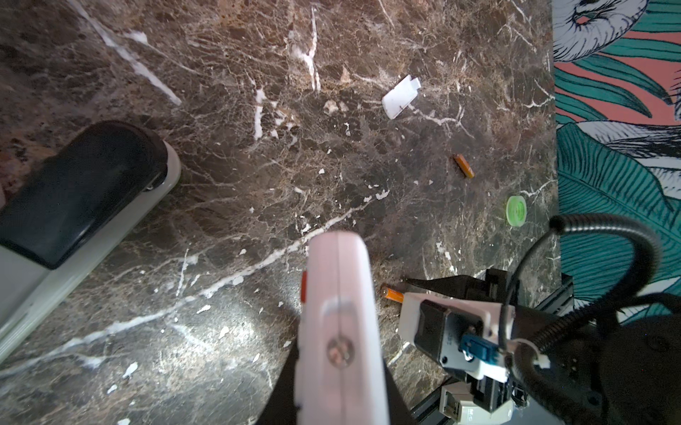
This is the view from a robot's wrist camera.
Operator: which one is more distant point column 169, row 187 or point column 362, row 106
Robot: point column 362, row 106
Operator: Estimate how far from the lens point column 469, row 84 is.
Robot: 35.6 cm
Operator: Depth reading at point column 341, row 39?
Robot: 23.5 cm
